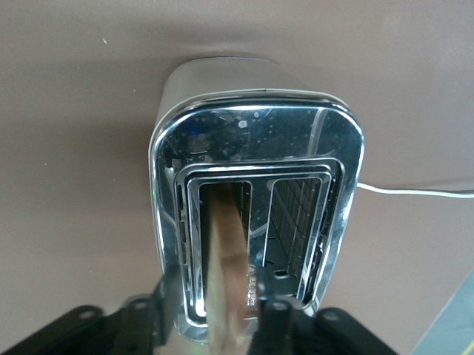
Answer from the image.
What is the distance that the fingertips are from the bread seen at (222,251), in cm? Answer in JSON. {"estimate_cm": 2.5}
